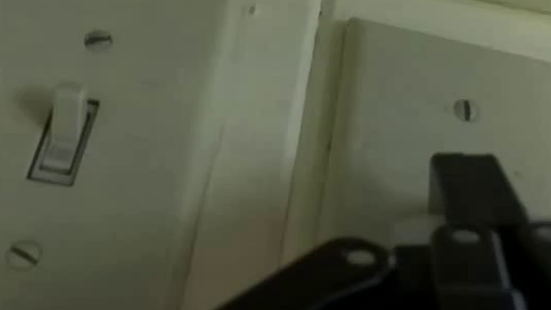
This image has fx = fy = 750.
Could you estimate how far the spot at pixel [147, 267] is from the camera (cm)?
17.2

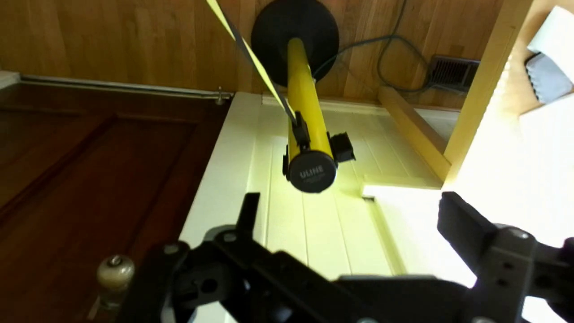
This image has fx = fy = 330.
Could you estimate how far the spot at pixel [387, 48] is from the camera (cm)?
136.2

